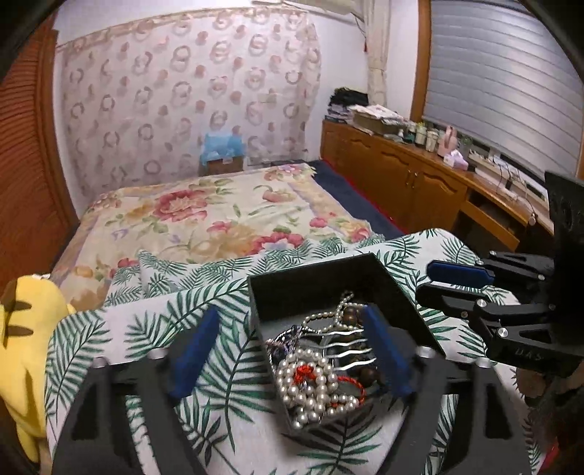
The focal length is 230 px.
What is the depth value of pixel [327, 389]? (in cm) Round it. Judging by eye, pixel [327, 389] is 14 centimeters from the camera.
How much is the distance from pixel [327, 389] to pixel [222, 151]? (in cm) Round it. A straight line from pixel [327, 389] to pixel [222, 151] would be 188 centimeters long.
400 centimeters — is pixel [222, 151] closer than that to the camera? Yep
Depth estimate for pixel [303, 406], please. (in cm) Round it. Pixel [303, 406] sits 13 centimeters from the camera.
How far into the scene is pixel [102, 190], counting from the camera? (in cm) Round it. The distance between the lens and pixel [102, 190] is 141 centimeters.
